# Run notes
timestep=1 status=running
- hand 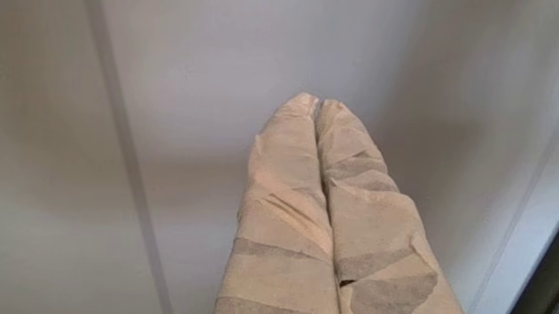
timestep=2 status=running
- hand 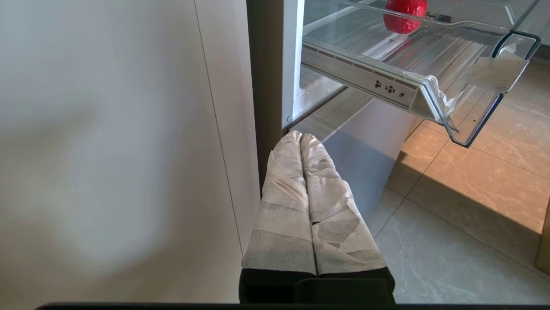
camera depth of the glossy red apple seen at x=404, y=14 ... 49.8 centimeters.
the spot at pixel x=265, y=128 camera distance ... 43.0 centimeters.
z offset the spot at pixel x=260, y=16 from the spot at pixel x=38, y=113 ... 12.2 centimeters.
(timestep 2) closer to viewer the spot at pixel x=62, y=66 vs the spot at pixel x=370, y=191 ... The spot at pixel x=62, y=66.
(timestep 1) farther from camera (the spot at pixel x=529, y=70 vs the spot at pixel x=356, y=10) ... The spot at pixel x=529, y=70.
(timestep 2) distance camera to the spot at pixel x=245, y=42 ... 29.6 centimeters.
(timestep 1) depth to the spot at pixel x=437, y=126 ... 56.6 centimeters.
